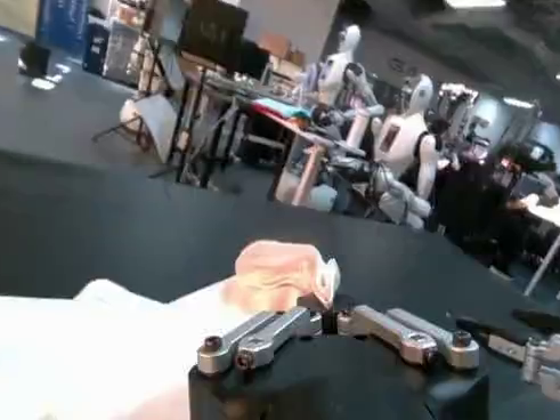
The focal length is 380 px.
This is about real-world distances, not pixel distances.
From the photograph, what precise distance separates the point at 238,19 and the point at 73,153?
161.5 centimetres

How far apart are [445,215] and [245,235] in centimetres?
252.7

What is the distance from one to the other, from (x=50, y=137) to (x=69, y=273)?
3.179 m

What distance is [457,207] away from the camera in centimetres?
265.1

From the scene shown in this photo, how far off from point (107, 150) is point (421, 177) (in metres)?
2.494

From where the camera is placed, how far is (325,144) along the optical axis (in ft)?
5.792

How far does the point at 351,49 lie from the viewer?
9.749 feet

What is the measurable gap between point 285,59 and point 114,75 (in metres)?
3.036

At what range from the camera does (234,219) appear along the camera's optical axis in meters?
0.586

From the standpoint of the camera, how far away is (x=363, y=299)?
1.587ft

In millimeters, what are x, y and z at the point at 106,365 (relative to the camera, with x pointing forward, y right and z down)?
(262, -116, 105)

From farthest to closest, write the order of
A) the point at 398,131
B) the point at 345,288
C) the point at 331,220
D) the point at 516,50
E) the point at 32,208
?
the point at 516,50 > the point at 398,131 > the point at 331,220 > the point at 345,288 > the point at 32,208

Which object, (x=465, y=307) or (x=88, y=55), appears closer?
(x=465, y=307)

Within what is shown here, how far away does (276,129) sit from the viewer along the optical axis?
14.084 feet

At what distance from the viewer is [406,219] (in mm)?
2063

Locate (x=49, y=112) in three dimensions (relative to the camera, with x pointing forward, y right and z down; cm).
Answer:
(361.2, -209.7, -89.1)

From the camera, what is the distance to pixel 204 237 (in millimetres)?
500

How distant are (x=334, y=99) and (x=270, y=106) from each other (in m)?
1.183

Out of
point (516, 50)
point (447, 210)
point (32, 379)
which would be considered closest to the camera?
point (32, 379)

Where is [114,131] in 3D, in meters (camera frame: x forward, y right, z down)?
(3.698, -1.556, -0.739)

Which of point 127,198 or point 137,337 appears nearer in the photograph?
point 137,337

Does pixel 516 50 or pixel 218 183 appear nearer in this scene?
pixel 218 183

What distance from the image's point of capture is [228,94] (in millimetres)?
2510
